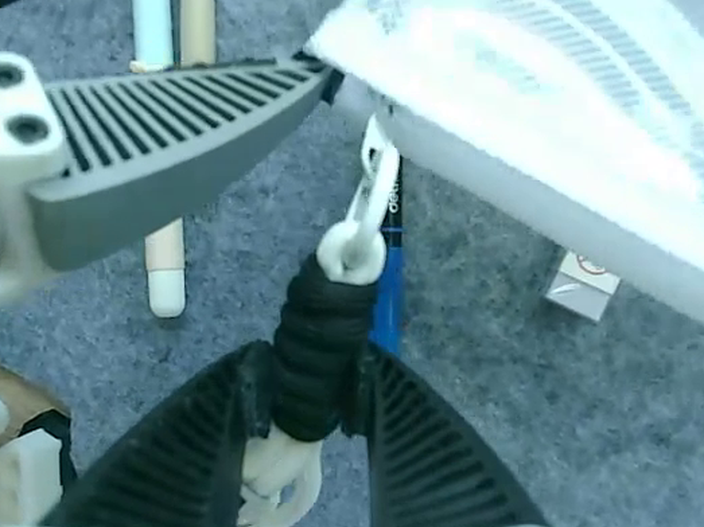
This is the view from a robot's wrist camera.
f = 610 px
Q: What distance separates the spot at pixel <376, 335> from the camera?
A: 18.0 centimeters
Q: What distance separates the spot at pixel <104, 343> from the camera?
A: 20.5 centimeters
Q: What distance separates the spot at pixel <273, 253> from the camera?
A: 19.5 centimeters
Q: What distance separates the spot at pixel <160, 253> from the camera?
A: 19.1 centimeters
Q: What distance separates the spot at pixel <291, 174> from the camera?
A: 19.4 centimeters
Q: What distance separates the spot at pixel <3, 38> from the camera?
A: 21.0 centimeters
